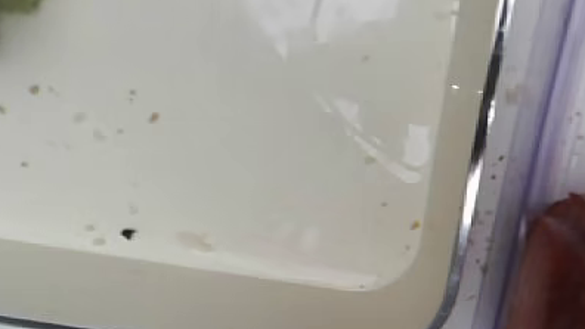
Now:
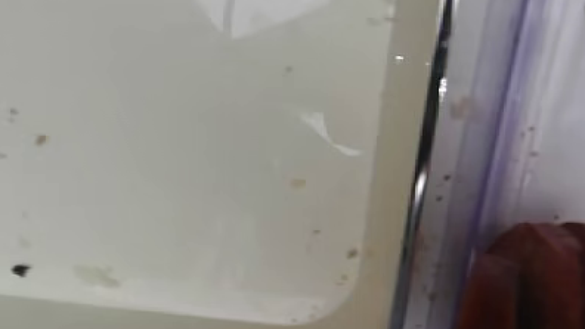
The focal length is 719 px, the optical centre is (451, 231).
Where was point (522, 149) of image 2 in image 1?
[569, 133]
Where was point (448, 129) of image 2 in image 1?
[503, 113]
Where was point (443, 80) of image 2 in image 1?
[500, 68]
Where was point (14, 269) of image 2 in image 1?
[122, 232]
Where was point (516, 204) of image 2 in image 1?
[563, 183]
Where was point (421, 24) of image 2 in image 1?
[482, 17]
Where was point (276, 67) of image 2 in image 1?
[355, 55]
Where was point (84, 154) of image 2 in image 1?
[189, 130]
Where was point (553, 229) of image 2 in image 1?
out of view
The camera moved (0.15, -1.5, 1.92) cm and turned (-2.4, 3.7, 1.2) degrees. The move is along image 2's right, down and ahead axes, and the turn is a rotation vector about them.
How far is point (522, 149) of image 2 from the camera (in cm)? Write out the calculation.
Match in image 1: (569, 133)
Lens distortion: small
With the camera's turn undone = (569, 133) rotated by (2.4, -3.7, -1.2) degrees = (520, 101)
Shift in y = 101 - 149 = -48 px
Pixels from centre = 101 - 231 = -130 px
Depth = (focal length * move down - pixels from centre * move ahead) / shift = (719 * (-1.5) - (-130) * 1.92) / (-48) = (-1078.5 - (-249.6)) / (-48) = -828.9 / (-48) = 17.3 cm
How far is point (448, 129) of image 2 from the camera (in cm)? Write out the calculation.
Match in image 1: (503, 113)
Lens distortion: small
With the camera's turn undone = (503, 113) rotated by (2.4, -3.7, -1.2) degrees = (454, 82)
Shift in y = 82 - 129 = -47 px
Pixels from centre = 82 - 231 = -149 px
Depth = (focal length * move down - pixels from centre * move ahead) / shift = (719 * (-1.5) - (-149) * 1.92) / (-47) = (-1078.5 - (-286.08)) / (-47) = -792.42 / (-47) = 16.9 cm
